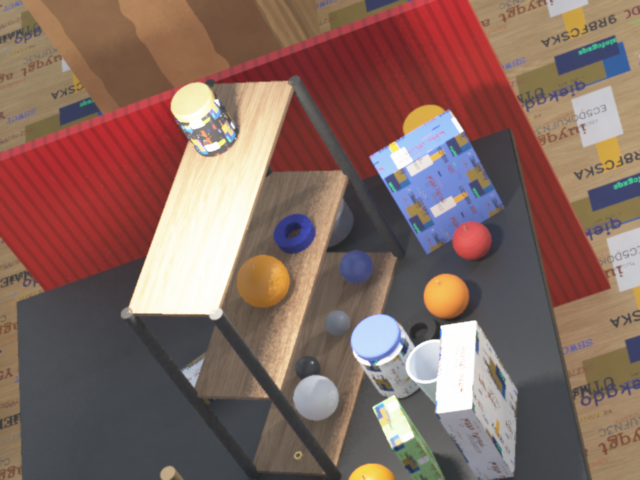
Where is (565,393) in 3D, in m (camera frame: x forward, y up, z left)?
(3.622, -0.242, -0.387)

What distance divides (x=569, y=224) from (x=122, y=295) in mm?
896

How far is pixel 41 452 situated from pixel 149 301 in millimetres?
656

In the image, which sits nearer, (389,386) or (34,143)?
(389,386)

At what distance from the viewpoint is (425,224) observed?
3847mm

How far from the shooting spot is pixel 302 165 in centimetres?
420.8

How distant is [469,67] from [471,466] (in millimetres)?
830

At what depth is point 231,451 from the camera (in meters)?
3.697

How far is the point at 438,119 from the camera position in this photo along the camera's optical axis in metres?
3.772

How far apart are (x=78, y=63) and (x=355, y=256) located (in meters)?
1.189

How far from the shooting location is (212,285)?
3.387 m

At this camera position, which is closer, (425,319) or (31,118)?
(425,319)

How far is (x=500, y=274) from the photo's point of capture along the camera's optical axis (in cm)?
381.2

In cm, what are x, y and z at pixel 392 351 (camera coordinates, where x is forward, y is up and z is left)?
(365.3, -17.7, -11.5)

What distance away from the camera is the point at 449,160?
3768mm

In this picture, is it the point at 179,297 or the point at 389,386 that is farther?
the point at 389,386

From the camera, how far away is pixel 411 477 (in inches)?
143.30
